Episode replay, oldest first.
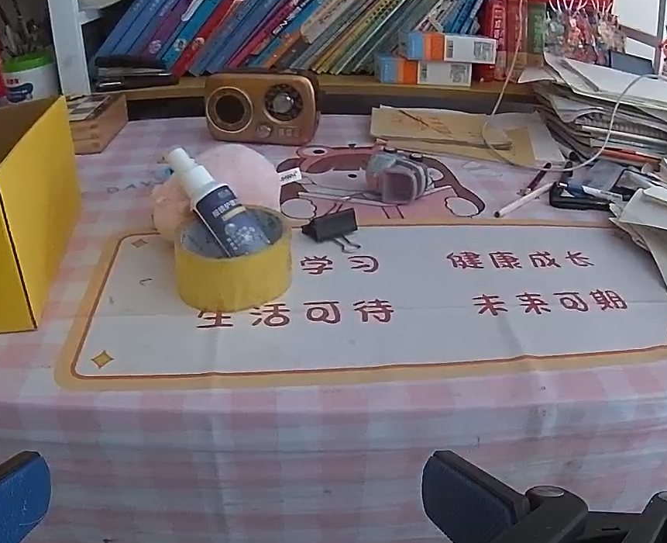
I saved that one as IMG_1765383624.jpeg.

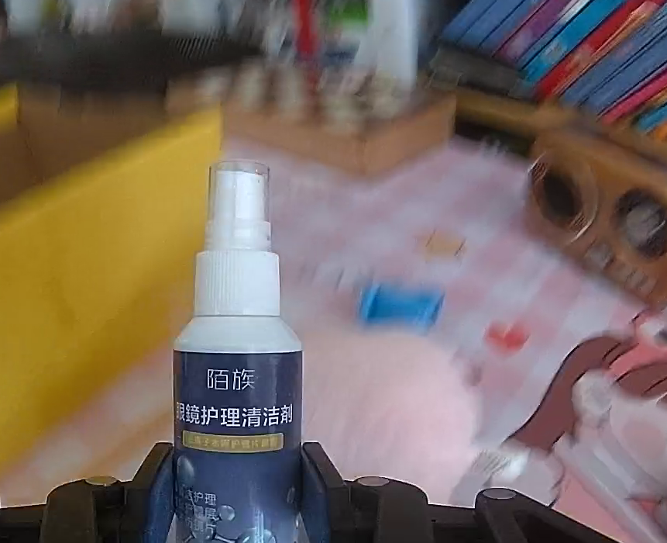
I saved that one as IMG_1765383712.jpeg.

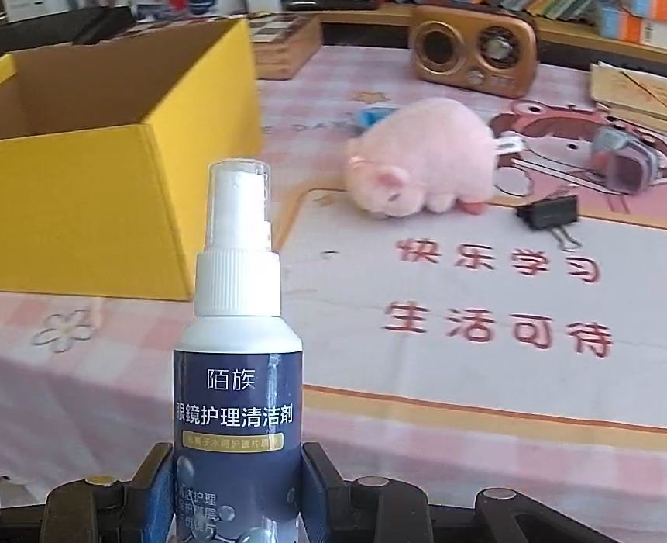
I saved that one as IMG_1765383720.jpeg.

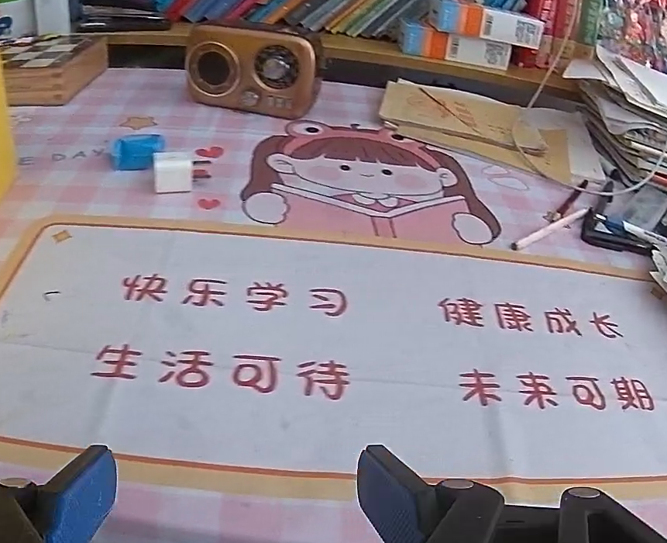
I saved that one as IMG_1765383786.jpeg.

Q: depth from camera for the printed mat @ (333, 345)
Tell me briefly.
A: It's roughly 32.1 cm from the lens.
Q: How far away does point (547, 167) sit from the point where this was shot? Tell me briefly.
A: About 56.5 cm.
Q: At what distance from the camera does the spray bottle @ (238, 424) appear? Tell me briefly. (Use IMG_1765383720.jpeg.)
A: Roughly 11.8 cm.
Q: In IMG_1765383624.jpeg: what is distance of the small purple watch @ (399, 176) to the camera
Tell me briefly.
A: That's 54.2 cm.
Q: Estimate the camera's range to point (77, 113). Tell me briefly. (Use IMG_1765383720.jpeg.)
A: 49.2 cm.
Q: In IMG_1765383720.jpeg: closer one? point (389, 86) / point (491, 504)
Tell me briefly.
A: Point (491, 504) is in front.
